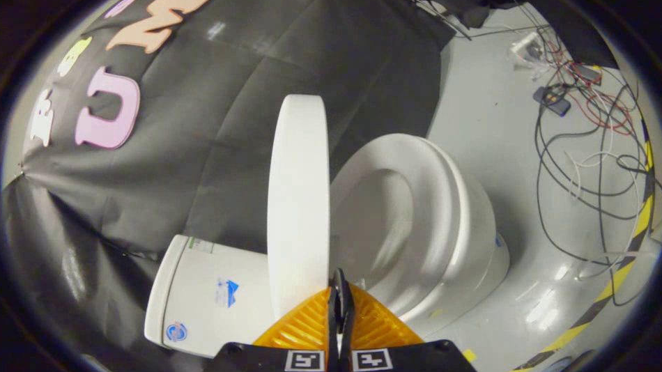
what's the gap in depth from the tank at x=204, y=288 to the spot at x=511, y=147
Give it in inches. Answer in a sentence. The spot at x=511, y=147 sits deeper in the scene than the tank at x=204, y=288, by 3.0 inches.
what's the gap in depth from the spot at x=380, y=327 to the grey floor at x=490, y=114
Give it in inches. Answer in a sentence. The grey floor at x=490, y=114 sits deeper in the scene than the spot at x=380, y=327, by 17.7 inches.
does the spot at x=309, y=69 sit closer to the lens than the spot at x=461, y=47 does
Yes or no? Yes.
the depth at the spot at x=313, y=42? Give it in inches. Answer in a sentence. The spot at x=313, y=42 has a depth from the camera of 21.9 inches.
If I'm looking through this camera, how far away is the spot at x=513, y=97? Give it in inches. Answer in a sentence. The spot at x=513, y=97 appears at a camera distance of 18.2 inches.
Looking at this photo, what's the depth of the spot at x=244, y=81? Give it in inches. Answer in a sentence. In this image, the depth of the spot at x=244, y=81 is roughly 21.7 inches.
